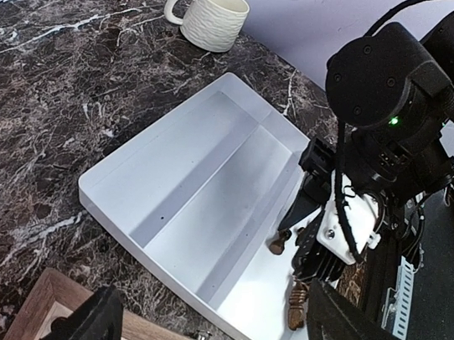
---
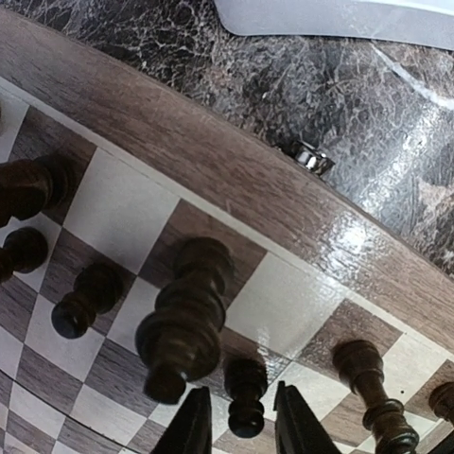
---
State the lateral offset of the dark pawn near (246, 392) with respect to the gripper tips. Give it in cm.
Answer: 0.1 cm to the right
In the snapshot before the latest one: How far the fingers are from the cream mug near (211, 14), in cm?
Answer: 41.6 cm
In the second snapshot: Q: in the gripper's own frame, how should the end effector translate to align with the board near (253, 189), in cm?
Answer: 0.3 cm to the right; 5.9 cm up
